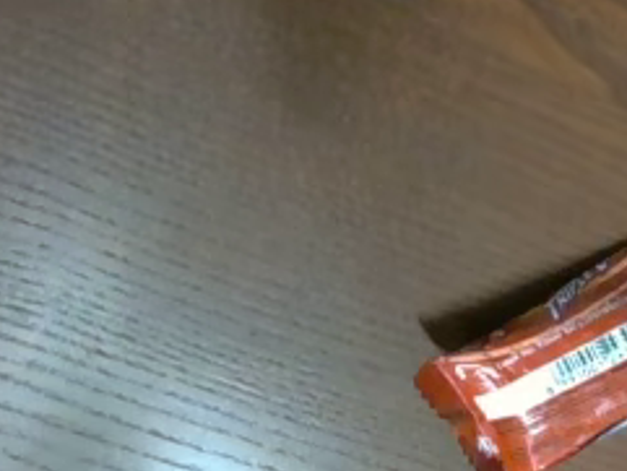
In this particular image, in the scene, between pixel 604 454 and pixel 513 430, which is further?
pixel 604 454

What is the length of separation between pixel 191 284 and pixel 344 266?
0.042 meters

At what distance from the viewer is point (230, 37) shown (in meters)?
0.230

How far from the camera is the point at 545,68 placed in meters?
0.233

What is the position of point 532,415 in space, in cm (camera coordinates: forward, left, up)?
(23.1, -6.2, -5.1)

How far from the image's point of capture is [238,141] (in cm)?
23.5

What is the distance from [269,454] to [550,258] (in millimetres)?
103

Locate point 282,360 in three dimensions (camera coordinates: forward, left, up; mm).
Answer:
(249, 8, -36)

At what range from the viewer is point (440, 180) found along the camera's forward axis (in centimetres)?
23.9

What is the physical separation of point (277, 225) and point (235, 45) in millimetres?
48

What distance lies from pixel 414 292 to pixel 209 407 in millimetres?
68

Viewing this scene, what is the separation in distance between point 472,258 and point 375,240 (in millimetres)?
29

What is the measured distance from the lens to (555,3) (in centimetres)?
23.0

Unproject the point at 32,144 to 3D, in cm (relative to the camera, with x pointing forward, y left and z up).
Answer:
(23.4, 6.9, 2.2)

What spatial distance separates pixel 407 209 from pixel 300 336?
0.157 feet

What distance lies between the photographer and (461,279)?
9.67 inches

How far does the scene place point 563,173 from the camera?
0.787ft

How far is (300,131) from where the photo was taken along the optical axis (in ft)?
0.771

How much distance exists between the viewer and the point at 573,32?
232mm

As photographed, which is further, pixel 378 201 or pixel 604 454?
pixel 604 454
